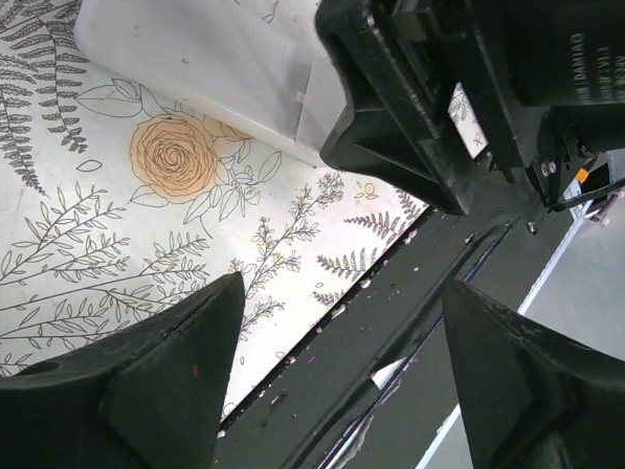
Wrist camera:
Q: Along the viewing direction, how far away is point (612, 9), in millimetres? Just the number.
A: 102
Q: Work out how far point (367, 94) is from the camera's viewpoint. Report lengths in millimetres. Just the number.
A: 134
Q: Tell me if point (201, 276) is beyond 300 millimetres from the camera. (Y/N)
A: N
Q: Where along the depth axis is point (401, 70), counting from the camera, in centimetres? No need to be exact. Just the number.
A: 11
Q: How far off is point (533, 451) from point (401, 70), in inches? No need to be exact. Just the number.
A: 4
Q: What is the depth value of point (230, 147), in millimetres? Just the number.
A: 228
